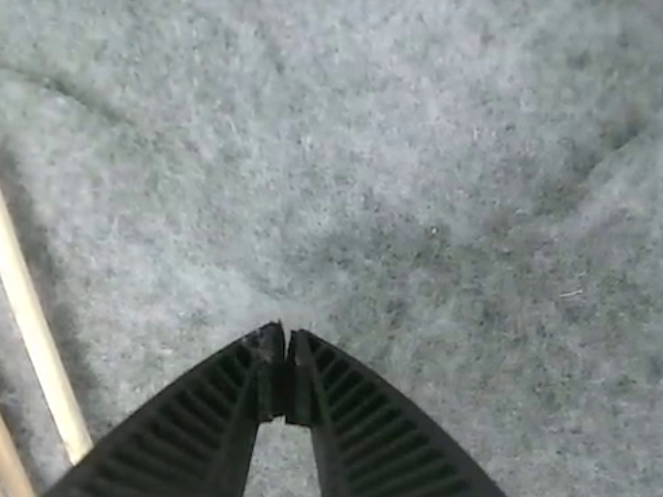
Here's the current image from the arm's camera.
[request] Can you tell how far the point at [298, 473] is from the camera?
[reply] 15.1cm
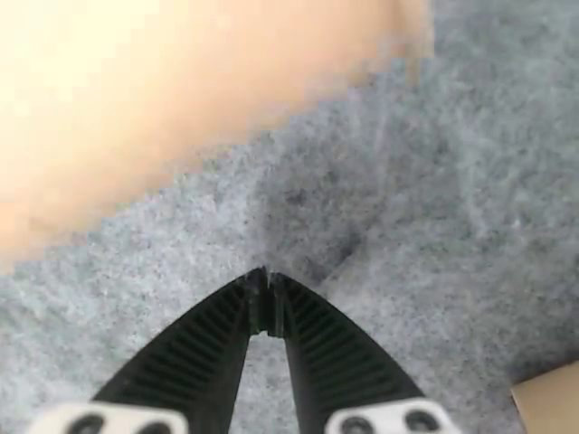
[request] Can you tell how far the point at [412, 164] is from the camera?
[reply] 11.4cm
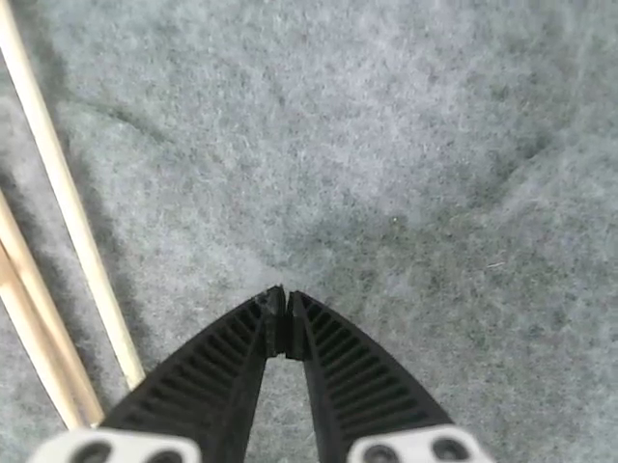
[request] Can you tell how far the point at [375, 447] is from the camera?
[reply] 7.4cm
